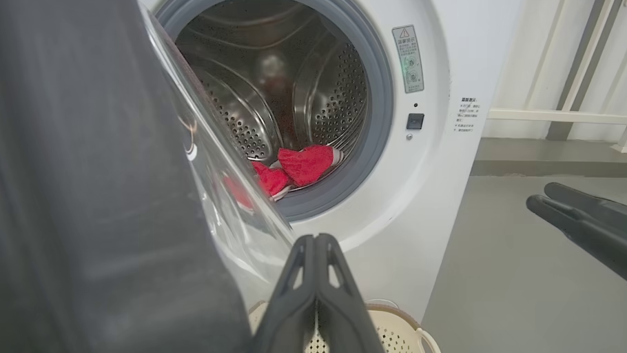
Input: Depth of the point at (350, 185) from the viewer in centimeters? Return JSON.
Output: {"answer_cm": 49.8}
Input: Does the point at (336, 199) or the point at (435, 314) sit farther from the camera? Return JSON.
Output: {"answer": "point at (435, 314)"}
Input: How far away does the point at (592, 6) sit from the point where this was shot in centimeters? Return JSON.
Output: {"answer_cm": 127.1}
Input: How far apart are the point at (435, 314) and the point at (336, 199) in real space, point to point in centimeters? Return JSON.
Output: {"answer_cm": 41.0}
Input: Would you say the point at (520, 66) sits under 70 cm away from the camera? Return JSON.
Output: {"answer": false}
